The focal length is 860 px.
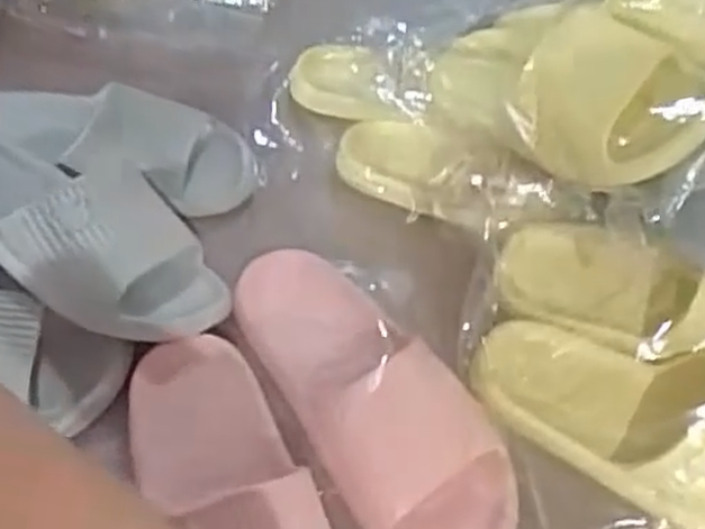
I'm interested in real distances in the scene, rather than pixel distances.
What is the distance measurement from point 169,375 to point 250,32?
1.316 feet

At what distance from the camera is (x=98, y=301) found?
0.566 meters

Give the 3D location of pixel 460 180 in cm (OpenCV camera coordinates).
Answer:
(8.3, -6.5, 65.4)

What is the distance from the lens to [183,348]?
22.87 inches

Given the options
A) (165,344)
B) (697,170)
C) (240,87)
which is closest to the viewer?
(697,170)

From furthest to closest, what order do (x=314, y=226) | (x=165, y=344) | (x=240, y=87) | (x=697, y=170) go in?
(x=240, y=87), (x=314, y=226), (x=165, y=344), (x=697, y=170)

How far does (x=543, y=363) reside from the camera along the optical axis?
23.27 inches

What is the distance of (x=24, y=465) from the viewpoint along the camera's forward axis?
26.2 centimetres

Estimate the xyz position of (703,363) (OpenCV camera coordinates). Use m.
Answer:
(0.218, 0.061, 0.528)

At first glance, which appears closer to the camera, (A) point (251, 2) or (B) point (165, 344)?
(B) point (165, 344)

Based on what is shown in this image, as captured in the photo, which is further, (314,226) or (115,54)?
(115,54)

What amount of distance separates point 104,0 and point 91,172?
28.1cm

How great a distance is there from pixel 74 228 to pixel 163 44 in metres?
0.329

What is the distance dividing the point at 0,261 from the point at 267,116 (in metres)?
0.266

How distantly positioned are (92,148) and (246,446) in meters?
0.274

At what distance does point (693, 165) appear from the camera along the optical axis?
1.648 feet

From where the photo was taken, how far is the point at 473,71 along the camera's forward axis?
0.629 meters

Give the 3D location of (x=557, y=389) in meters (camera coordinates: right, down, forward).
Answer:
(0.141, 0.086, 0.592)

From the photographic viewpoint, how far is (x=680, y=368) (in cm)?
54.0

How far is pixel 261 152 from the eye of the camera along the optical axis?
0.731 metres

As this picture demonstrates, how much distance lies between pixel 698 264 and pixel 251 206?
33.7cm

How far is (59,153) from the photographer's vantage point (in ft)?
2.214

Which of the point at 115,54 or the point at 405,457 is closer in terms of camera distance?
the point at 405,457
